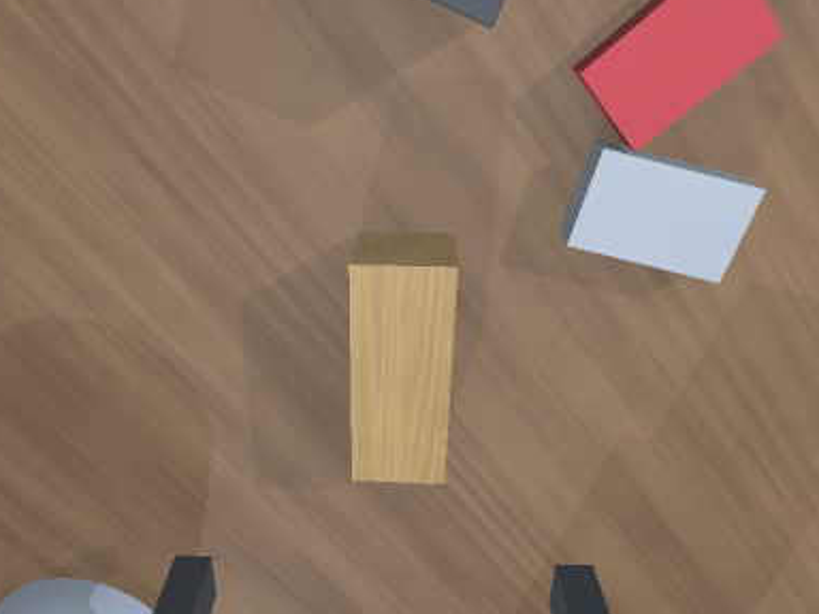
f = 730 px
### What's the left-right and up-down distance between where the gripper is pointing and the spot at (749, 133)? A rough figure will do. Reply in plain English.
Depth aside, aligning with the spot at (749, 133) needs a move of 103 millimeters to the right and 68 millimeters up.

### The spot at (734, 229): lateral and vertical shift needed to align the TCP? A rough figure will do. Reply in plain English.
Before approaching the spot at (734, 229), the arm must first move 99 millimeters to the right and 44 millimeters up.

### Question for the scene: gripper goes 110 millimeters ahead in its facing direction — is the block seen at (402, 354) still beyond it?
No.

### Please say distance from gripper finger tip until the spot at (591, 425). A rough figure will do. Reply in plain English.
The straight-line distance between the gripper tips and the spot at (591, 425) is 141 millimeters.

